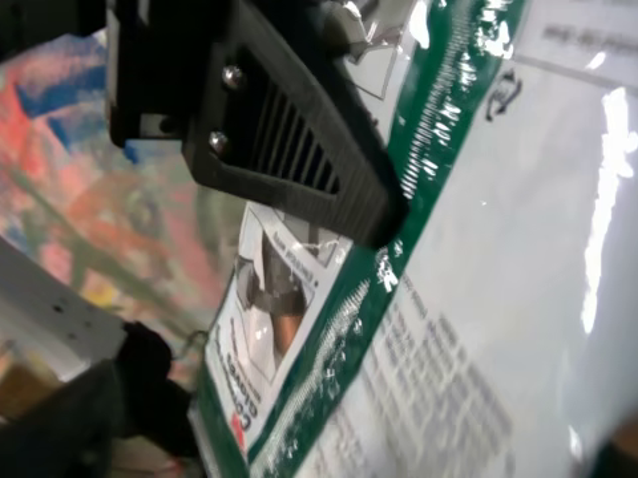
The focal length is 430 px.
Operator: which of the point at (184, 286) and the point at (68, 450) does the camera see from farther away
Robot: the point at (184, 286)
Operator: Find the depth of the point at (637, 201).
Robot: 6.5 cm
Operator: how far the point at (120, 397) from the point at (581, 63)
Robot: 9.8 cm
Operator: what depth is the point at (538, 333) at
Robot: 7.2 cm
Operator: Determine whether the point at (120, 397) is positioned at a distance of less than 10 cm from the camera. Write 1 for yes and 0 for no.
Robot: 1
Operator: Is the point at (134, 194) out past 50 cm from the camera? Write 1 for yes and 0 for no.
Robot: 1
Operator: Give the depth of the point at (581, 63) relative to the camera.
Robot: 7.2 cm
Operator: What is the direct line distance between the point at (637, 201) and the point at (68, 450)?
Robot: 8.9 cm
